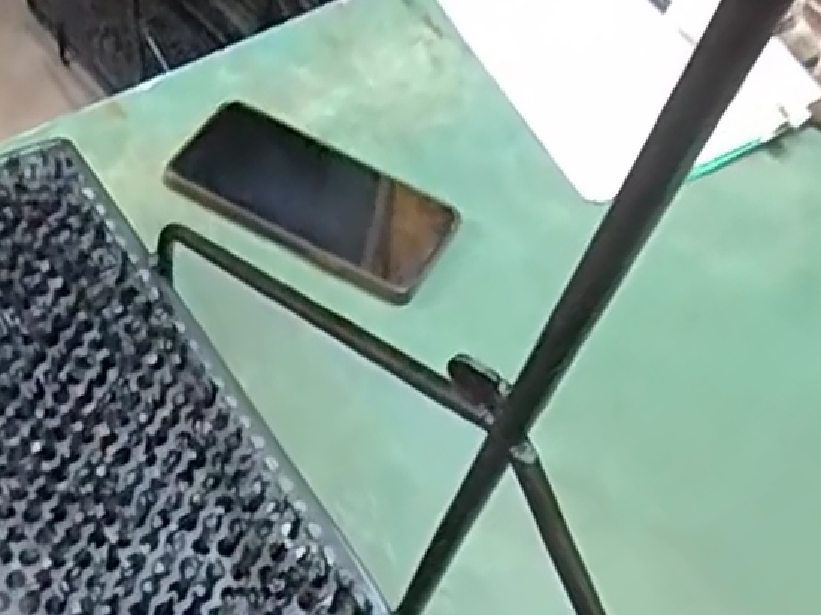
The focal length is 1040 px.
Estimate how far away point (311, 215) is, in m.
0.599
